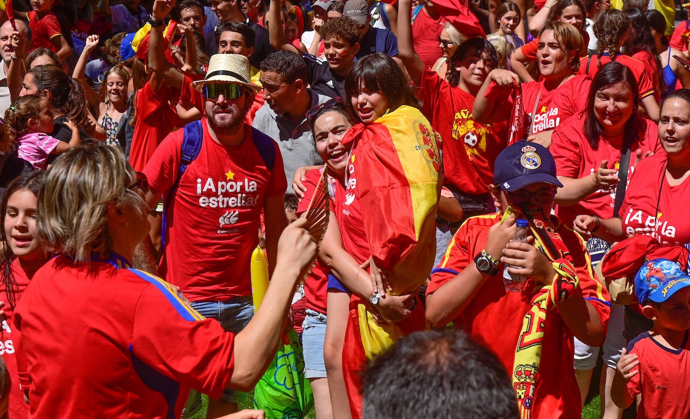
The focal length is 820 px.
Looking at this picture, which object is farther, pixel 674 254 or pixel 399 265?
pixel 674 254

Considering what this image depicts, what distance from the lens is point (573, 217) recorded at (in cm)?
554

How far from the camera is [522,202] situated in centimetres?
341

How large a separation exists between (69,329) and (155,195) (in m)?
2.57

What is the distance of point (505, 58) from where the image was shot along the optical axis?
24.7 ft

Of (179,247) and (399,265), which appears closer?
(399,265)

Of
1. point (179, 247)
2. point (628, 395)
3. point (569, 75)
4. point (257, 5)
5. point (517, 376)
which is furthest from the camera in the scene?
point (257, 5)

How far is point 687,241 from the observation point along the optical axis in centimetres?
481

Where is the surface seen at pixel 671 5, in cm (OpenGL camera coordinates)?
(464, 289, -1160)

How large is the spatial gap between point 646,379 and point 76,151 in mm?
3054

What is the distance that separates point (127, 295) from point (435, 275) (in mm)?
1514

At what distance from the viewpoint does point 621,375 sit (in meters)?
4.19

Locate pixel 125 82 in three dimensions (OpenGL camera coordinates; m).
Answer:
(-2.31, 1.33, -8.65)

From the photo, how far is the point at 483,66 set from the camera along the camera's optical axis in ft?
20.8

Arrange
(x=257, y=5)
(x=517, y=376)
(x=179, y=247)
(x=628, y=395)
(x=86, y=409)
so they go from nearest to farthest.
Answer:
(x=86, y=409), (x=517, y=376), (x=628, y=395), (x=179, y=247), (x=257, y=5)

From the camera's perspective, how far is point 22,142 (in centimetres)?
584

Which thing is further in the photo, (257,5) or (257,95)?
(257,5)

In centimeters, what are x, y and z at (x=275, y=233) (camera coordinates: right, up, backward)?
(-45, -16, -533)

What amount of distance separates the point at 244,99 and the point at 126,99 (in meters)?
4.03

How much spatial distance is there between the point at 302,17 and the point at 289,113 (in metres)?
5.10

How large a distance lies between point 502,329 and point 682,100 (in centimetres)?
243

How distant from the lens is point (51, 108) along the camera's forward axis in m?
6.72

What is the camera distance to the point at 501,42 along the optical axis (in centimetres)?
755
